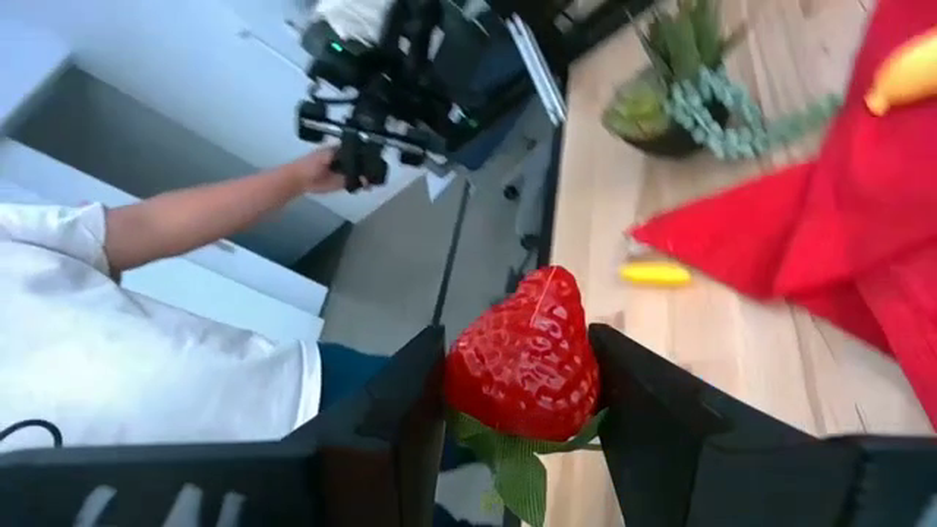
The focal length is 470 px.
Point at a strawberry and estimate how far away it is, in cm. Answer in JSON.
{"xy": [521, 366], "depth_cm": 8.5}
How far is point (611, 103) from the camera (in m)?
0.424
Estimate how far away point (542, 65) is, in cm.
64.3
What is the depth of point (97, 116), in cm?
312.6
